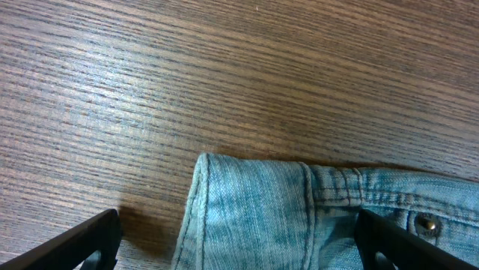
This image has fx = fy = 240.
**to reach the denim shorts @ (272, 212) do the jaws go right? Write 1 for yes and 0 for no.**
1

